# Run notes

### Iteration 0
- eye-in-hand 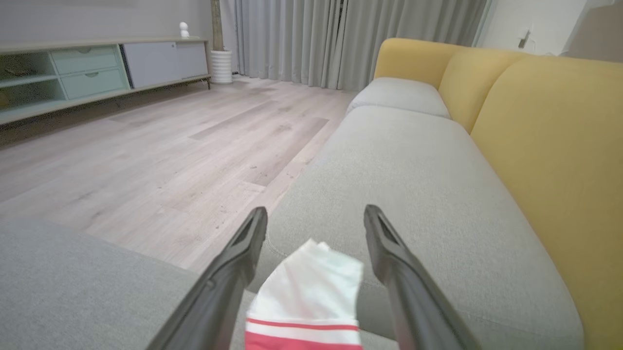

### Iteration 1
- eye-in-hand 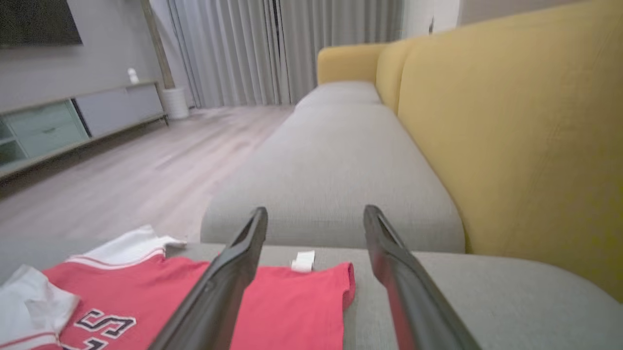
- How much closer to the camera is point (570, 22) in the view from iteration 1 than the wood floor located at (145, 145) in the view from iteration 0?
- 110 centimeters
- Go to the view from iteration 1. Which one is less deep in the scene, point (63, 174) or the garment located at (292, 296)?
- the garment located at (292, 296)
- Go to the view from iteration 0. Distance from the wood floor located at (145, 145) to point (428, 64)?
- about 224 centimeters
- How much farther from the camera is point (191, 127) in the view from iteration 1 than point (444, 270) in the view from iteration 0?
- 223 centimeters
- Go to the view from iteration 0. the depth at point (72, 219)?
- about 87 centimeters
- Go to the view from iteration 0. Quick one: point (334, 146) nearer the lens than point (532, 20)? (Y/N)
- Y
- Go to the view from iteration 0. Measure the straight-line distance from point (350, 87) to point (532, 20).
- about 200 centimeters
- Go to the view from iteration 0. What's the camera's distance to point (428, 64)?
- about 204 centimeters
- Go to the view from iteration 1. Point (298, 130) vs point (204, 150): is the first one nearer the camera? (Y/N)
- Y
